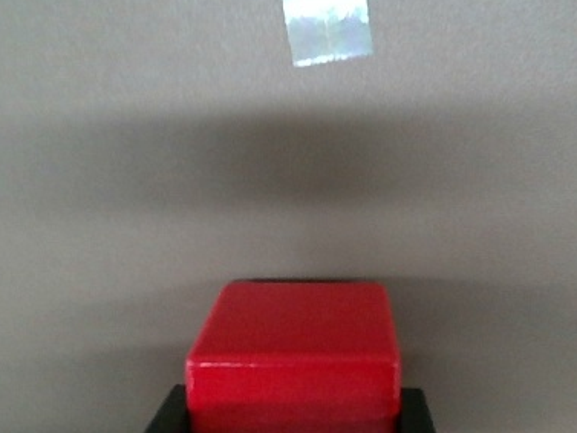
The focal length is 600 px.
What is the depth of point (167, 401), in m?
0.148
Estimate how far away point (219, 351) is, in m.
0.142
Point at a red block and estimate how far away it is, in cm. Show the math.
Position in the image: (293, 363)
Endpoints: (189, 407), (398, 407)
Size in the image = 398 − 189 = 209 px
Physical size ≈ 5.0 cm
Distance = focal length × physical size ÷ size in the image = 600 × 5.0 ÷ 209 = 14.4 cm
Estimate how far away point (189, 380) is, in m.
0.140
